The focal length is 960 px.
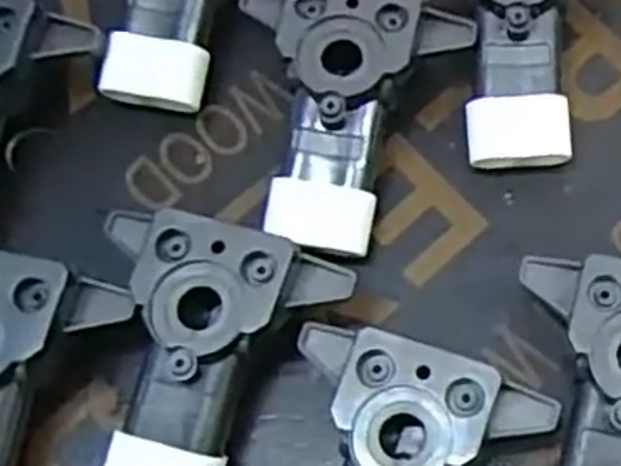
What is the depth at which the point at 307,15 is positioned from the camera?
0.238 metres

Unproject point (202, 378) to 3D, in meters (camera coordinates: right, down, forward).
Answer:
(-0.023, 0.032, 0.218)

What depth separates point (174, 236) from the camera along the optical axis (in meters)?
0.224

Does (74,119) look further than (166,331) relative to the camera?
Yes

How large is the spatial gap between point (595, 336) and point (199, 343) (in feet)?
0.283

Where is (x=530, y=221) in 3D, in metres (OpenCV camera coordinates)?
(0.055, -0.003, 0.236)

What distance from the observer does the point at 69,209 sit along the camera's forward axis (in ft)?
0.846

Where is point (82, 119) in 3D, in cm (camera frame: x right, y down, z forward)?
(-5.8, -3.0, 27.0)

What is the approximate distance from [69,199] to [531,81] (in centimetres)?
12.1

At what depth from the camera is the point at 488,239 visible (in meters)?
0.237

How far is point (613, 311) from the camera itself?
0.655 feet

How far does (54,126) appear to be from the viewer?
0.881 feet

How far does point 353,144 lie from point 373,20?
0.030m

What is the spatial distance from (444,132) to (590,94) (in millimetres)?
40

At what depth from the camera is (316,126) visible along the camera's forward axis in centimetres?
23.7

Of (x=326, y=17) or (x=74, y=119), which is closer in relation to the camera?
(x=326, y=17)

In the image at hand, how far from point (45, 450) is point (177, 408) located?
1.50 inches

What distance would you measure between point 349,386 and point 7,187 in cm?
11.3

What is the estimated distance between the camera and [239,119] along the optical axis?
0.857 ft

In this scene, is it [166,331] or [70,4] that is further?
[70,4]

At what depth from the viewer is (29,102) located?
0.850 feet
